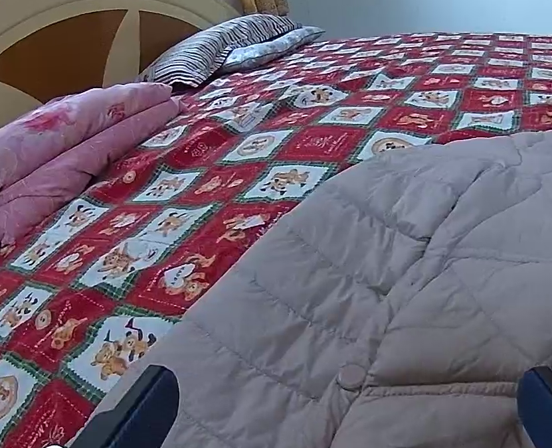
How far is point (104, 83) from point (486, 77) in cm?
114.6

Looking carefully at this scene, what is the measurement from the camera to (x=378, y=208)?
28.6 centimetres

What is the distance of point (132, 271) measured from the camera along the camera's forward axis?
14.36 inches

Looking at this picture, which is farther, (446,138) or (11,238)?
(11,238)

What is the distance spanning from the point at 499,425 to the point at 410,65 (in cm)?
80.7

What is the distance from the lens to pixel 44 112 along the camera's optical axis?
65.8 cm

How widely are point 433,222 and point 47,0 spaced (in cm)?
130.1

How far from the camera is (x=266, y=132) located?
1.973ft

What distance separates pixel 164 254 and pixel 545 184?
1.109ft

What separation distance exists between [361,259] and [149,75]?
1.163 metres

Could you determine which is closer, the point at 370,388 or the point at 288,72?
the point at 370,388

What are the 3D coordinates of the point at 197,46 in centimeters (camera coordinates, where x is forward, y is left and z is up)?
(118.6, 26.1, 55.2)

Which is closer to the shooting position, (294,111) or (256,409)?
(256,409)

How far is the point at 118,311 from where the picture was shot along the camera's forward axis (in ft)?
1.072

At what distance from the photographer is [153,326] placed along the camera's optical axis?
0.297 m

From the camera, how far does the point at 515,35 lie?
3.313ft

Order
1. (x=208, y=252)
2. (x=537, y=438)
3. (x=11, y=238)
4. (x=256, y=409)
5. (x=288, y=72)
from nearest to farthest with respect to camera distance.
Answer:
(x=537, y=438), (x=256, y=409), (x=208, y=252), (x=11, y=238), (x=288, y=72)

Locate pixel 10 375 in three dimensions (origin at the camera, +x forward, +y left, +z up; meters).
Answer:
(0.284, 0.238, -0.123)

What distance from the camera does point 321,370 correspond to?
217 millimetres

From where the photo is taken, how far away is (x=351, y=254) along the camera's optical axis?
0.275 meters

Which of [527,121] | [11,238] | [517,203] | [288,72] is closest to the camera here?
[517,203]

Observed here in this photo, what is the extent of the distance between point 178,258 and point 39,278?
201 mm

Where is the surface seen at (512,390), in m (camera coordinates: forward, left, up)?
(0.139, -0.096, -0.069)
